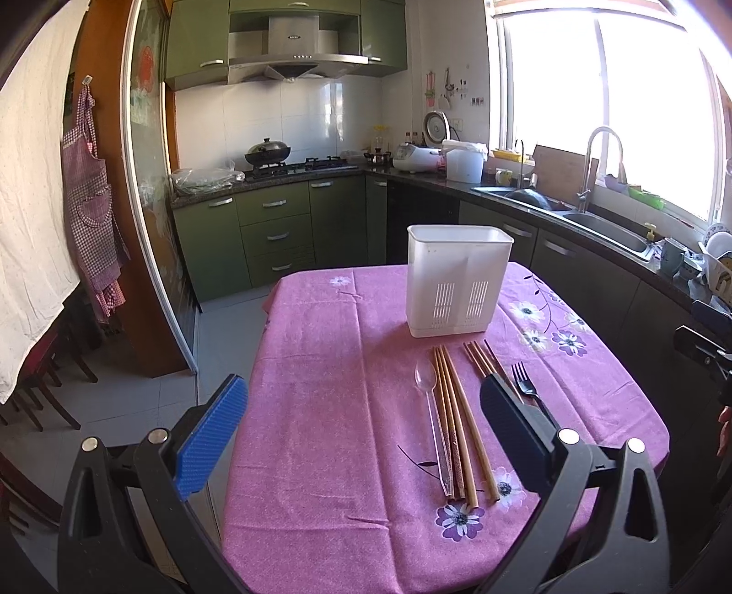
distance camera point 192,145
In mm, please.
1575 millimeters or so.
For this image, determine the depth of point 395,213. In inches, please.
Depth: 62.8 inches.
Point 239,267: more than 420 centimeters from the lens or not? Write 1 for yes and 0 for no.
0
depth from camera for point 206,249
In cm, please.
Close to 154.1 centimeters.
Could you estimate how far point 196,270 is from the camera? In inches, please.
I'd say 61.9 inches.
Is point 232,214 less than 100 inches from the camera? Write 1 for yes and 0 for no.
1
